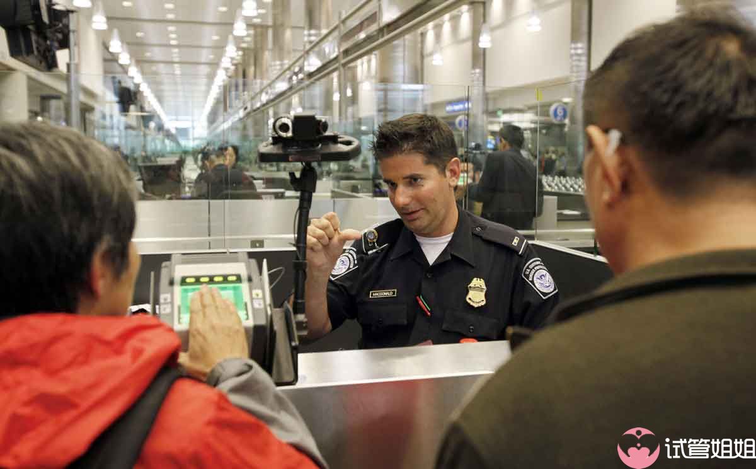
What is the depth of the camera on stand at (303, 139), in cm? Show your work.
Opposite edges: (258, 148), (360, 147)
Physical size ≈ 20.6 cm
Size in the image = √((360 - 258)² + (148 - 147)²) = 102 px
Focal length ≈ 670 px
Distance = focal length × physical size / size in the image = 670 × 20.6 / 102 = 135.3 cm
